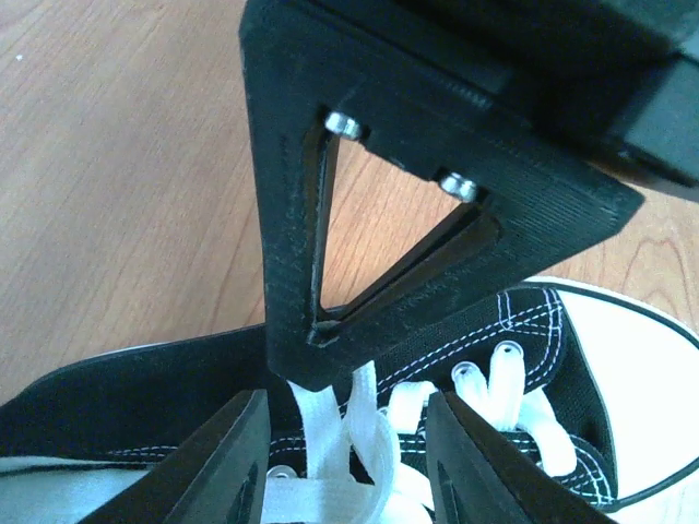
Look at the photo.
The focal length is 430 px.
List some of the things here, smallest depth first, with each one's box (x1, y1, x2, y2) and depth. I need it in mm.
white shoelace: [262, 342, 577, 524]; 113 mm
black canvas shoe: [0, 281, 699, 523]; 139 mm

